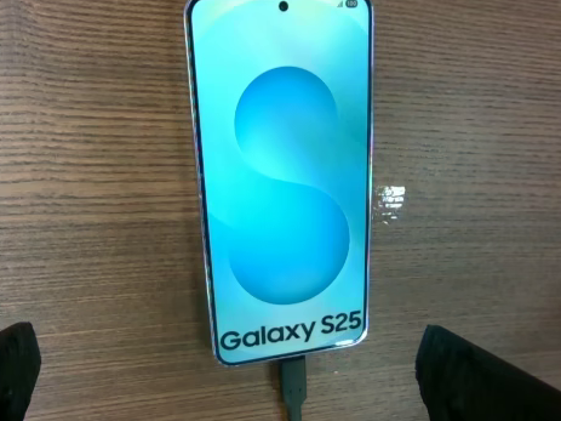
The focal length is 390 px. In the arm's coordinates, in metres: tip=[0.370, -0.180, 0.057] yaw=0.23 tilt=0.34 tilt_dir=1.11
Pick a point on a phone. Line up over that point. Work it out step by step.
Phone: at (278, 43)
Where the gripper would land: (195, 255)
Offset right in the image ≈ 0.030 m
Offset up in the image ≈ 0.082 m
Image right, in the arm's axes = (cos(yaw), sin(yaw)) = (cos(0.23), sin(0.23)) = (0.974, 0.228)
Image up, in the arm's axes = (-sin(yaw), cos(yaw)) = (-0.228, 0.974)
Move = offset right · image right + offset up · image up = 0.030 · (0.974, 0.228) + 0.082 · (-0.228, 0.974) = (0.011, 0.087) m
Target = tip + move = (0.370, -0.180) + (0.011, 0.087) = (0.381, -0.093) m
Length of the move = √(0.011² + 0.087²) = 0.088 m
Lined up before the move (within 0.02 m)? 0.088 ≥ 0.02, so no
